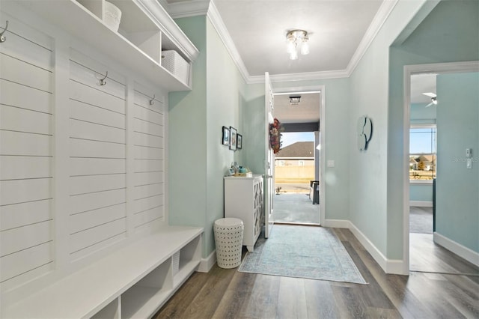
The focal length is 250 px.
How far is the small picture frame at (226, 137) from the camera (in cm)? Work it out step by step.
Edges: (226, 126), (225, 145)
True size ~ 23.7 cm
Apparent size = sqrt((226 - 225)**2 + (145 - 126)**2) = 19 px
Distance = focal length * true size / apparent size = 250 * 23.7 / 19 = 311.8 cm
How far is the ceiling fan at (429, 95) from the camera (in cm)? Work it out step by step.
Edges: (422, 94), (436, 94)
True size ~ 26.3 cm
Apparent size = 436 - 422 = 14 px
Distance = focal length * true size / apparent size = 250 * 26.3 / 14 = 469.6 cm
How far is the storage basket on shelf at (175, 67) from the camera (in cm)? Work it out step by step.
Edges: (161, 52), (189, 76)
True size ~ 31.1 cm
Apparent size = sqrt((189 - 161)**2 + (76 - 52)**2) = 37 px
Distance = focal length * true size / apparent size = 250 * 31.1 / 37 = 210.1 cm
